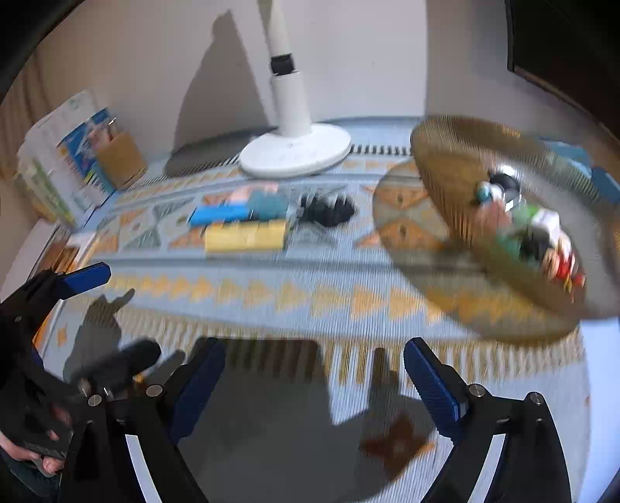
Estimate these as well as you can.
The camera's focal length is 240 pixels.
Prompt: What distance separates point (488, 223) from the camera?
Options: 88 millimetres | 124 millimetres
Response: 124 millimetres

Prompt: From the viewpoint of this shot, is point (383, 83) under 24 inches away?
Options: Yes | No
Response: Yes

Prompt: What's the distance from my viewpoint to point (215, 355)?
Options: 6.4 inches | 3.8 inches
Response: 3.8 inches

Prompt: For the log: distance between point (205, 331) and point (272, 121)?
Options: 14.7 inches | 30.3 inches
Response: 14.7 inches

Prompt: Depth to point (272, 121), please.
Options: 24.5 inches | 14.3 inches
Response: 14.3 inches

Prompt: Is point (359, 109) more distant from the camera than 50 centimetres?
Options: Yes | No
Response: No

